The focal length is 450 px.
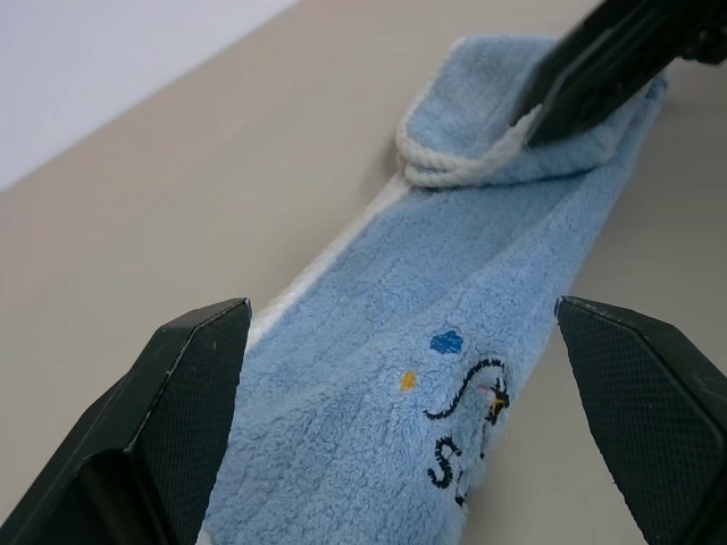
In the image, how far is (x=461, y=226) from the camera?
208 millimetres

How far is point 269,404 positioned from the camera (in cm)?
14.8

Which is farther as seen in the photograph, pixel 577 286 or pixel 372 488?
pixel 577 286

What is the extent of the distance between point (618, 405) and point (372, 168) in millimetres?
218

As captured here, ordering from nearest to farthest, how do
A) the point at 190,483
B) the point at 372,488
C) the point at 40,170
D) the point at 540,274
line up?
the point at 190,483 < the point at 372,488 < the point at 540,274 < the point at 40,170

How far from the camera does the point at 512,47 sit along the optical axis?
24.2 centimetres

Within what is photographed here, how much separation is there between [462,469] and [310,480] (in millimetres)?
42

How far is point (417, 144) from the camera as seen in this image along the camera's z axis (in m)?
0.23

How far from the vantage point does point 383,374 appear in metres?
0.14

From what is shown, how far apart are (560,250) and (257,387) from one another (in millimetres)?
130

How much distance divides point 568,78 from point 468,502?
155 mm

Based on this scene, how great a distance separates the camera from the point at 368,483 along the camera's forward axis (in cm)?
11.9

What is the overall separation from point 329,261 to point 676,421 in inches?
6.59

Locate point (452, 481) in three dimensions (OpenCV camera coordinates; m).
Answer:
(0.024, 0.057, 0.121)

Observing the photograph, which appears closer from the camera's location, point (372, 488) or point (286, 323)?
point (372, 488)

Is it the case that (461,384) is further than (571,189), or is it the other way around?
(571,189)

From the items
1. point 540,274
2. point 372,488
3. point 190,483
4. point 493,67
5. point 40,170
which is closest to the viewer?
point 190,483

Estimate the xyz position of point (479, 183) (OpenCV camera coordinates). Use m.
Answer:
(0.056, -0.044, 0.218)

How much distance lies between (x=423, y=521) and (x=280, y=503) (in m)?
0.04

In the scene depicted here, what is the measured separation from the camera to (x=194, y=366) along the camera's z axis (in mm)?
73

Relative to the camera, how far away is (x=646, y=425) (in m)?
0.07

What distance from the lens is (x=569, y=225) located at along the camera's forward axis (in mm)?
188

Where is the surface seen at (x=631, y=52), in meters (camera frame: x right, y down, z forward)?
(0.095, -0.079, 0.158)
